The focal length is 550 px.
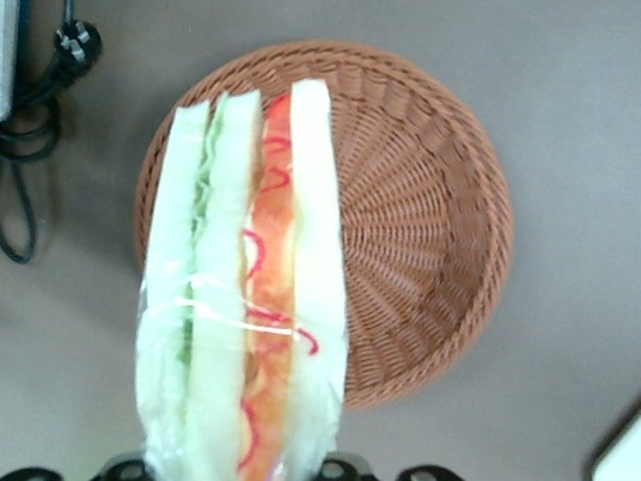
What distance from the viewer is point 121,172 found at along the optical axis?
48.3 cm

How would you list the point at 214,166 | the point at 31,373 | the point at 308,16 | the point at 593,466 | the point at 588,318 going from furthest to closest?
1. the point at 31,373
2. the point at 593,466
3. the point at 588,318
4. the point at 308,16
5. the point at 214,166

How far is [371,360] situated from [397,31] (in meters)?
0.27

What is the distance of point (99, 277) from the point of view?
512 mm

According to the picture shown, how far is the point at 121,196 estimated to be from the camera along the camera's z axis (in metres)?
0.49

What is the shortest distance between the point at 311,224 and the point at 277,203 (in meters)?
0.01

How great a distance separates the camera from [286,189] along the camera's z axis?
0.16 metres

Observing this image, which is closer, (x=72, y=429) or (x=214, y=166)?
(x=214, y=166)

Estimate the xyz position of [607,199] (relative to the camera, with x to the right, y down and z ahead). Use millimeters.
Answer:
(229, -33, 441)

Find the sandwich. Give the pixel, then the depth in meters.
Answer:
(246,322), 0.135 meters

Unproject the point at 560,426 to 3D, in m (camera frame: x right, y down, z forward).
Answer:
(0.215, 0.168, 0.494)

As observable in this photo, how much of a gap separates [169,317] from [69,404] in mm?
492

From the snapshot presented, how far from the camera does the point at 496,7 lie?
417 millimetres

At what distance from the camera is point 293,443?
0.12 meters

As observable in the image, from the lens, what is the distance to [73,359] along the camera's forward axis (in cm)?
53.8

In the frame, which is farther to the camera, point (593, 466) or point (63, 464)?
point (63, 464)

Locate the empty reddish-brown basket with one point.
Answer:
(413,224)

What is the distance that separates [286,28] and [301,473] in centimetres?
38.7

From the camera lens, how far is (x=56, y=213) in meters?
0.50
